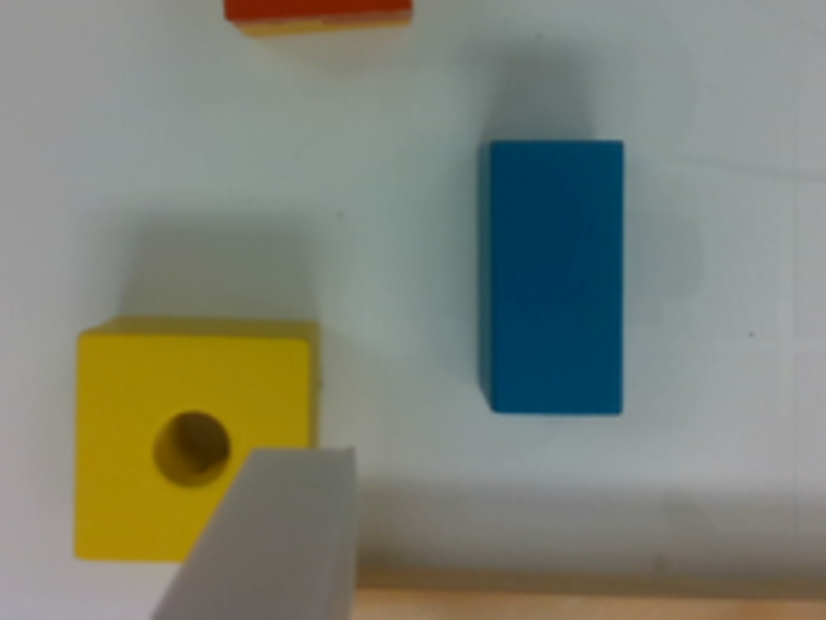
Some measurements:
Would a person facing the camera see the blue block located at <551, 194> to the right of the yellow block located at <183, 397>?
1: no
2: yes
1
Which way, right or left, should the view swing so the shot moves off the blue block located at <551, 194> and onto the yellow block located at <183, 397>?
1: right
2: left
2
